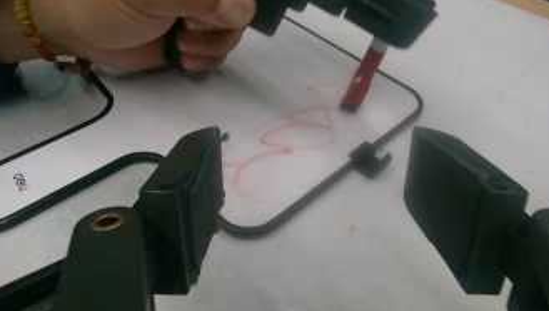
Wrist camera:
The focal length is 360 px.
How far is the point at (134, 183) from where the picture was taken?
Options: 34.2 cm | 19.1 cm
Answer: 19.1 cm
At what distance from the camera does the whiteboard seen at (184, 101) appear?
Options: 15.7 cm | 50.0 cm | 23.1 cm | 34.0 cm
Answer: 23.1 cm
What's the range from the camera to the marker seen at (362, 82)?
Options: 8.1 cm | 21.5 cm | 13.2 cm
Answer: 21.5 cm
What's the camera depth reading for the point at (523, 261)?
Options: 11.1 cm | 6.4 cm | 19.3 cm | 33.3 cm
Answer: 6.4 cm
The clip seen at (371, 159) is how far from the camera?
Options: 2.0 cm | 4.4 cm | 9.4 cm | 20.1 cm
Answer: 20.1 cm
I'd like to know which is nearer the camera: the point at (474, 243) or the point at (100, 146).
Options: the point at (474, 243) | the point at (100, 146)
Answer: the point at (474, 243)
